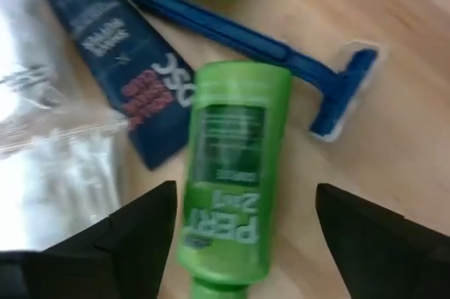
Q: Camera view: the dark blue shave butter tube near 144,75 left or right of the gripper?
A: left
Q: Say how the jaws should travel, in their own frame, to arrive at the green mini bottle near 242,90. I need it in m. Round it.
A: left: 0.00, up: 0.04, forward: 0.00
Q: Along the approach vector, what's the offset from the TCP to the dark blue shave butter tube in m? Round it. Number only.
A: 0.03
Q: Report the dark blue shave butter tube's offset above or below the gripper's aim line in the end effector's frame. I need it in m. Round it.
A: up: 0.04
